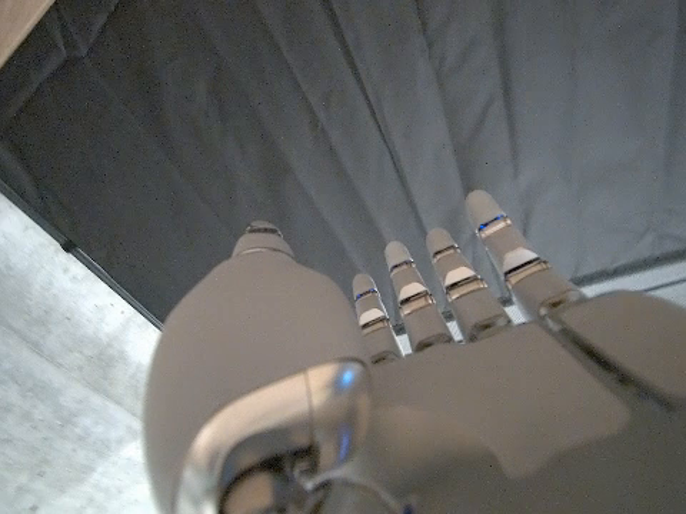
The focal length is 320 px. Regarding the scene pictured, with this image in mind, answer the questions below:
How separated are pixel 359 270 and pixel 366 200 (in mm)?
148

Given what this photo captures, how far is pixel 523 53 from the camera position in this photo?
1.495 ft

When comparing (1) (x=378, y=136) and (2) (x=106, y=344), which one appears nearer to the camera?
(1) (x=378, y=136)

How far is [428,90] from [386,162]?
0.376 feet

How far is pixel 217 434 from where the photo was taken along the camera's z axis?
4.4 cm

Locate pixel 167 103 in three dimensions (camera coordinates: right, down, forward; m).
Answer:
(-0.289, -0.232, 0.535)

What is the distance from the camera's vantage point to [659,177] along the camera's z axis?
52.5cm

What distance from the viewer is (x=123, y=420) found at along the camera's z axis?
2.705ft

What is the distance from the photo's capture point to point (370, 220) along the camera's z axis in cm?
60.9

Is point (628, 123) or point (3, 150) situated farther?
point (3, 150)

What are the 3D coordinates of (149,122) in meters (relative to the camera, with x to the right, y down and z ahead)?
(-0.331, -0.211, 0.553)

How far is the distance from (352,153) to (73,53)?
1.497ft

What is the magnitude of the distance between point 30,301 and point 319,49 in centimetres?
84.0

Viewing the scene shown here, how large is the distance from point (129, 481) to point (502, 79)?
1.135m

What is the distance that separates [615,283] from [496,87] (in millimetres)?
445

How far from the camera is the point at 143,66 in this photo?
20.01 inches

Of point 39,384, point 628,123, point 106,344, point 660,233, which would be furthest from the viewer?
point 106,344

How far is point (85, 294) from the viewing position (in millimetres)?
850

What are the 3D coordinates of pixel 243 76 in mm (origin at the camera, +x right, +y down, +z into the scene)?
(-153, -256, 502)

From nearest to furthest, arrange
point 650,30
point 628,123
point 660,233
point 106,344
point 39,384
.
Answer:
point 650,30, point 628,123, point 660,233, point 39,384, point 106,344

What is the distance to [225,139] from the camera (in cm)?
55.6

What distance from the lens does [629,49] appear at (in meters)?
0.444
